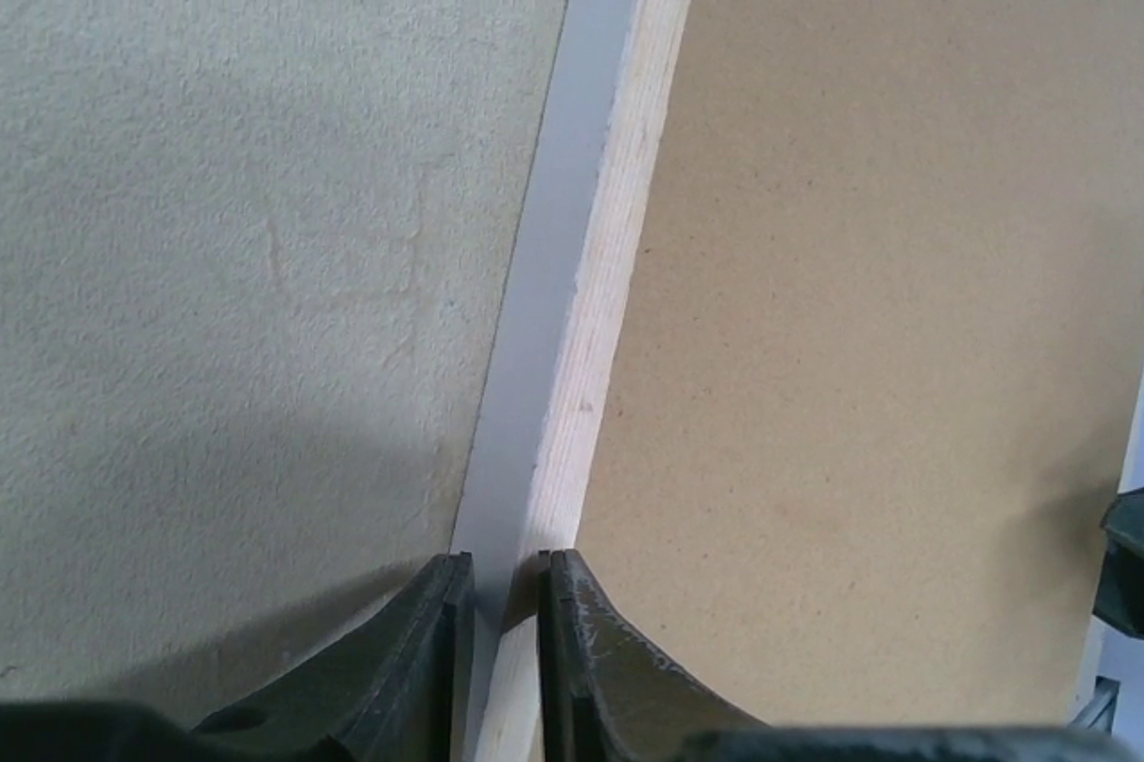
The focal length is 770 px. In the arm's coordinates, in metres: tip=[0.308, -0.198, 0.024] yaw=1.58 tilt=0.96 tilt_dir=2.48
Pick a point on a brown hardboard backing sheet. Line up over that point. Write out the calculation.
Brown hardboard backing sheet: pixel (924, 156)
Spot straight below the gripper: (502, 566)
Offset right in the image: about 0.173 m
Offset up in the image: about 0.103 m
Image right, in the arm's axes = (cos(yaw), sin(yaw)) = (cos(1.58), sin(1.58)) = (-0.009, 1.000)
Image up, in the arm's axes = (-sin(yaw), cos(yaw)) = (-1.000, -0.009)
Move = offset right * image right + offset up * image up = 0.173 * (-0.009, 1.000) + 0.103 * (-1.000, -0.009) = (-0.105, 0.172) m
Target = tip + move = (0.308, -0.198) + (-0.105, 0.172) = (0.203, -0.026) m
Length of the move = sqrt((-0.105)^2 + 0.172^2) = 0.202 m
Already lined up (within 0.02 m)? 0.202 >= 0.02, so no
